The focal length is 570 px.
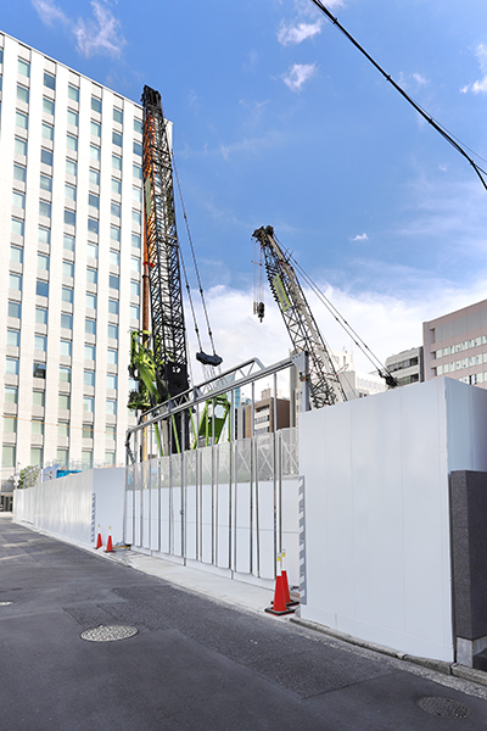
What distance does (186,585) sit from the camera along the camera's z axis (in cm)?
1309

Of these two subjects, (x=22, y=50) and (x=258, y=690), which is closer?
(x=258, y=690)

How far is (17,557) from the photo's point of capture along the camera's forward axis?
19.7 metres

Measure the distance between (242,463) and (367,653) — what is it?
657 centimetres

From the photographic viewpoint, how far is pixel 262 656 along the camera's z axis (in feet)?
24.0

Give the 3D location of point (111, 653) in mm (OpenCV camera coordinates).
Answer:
(-1727, 3765, 7473)

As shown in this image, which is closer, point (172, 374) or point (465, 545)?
point (465, 545)

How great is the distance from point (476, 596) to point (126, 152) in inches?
3033

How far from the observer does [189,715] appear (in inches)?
213

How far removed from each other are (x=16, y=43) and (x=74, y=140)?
1185cm

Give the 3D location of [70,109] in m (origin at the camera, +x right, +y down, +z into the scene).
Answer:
(-21.38, -31.59, 70.44)

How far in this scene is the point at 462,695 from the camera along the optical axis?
19.5 ft

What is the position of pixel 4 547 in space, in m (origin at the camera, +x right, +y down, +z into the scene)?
(-9.84, 7.49, 23.52)

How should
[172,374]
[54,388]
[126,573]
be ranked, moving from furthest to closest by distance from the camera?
[54,388]
[172,374]
[126,573]

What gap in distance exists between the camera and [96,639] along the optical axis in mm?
8234

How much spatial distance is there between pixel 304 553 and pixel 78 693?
4309 mm

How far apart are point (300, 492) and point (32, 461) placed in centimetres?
5870

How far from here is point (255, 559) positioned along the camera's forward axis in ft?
41.8

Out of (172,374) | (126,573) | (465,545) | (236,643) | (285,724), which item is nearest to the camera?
(285,724)

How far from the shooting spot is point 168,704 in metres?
5.70

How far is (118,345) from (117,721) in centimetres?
6668

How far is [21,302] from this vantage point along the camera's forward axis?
63062 millimetres

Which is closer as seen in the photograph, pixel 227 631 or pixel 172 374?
pixel 227 631
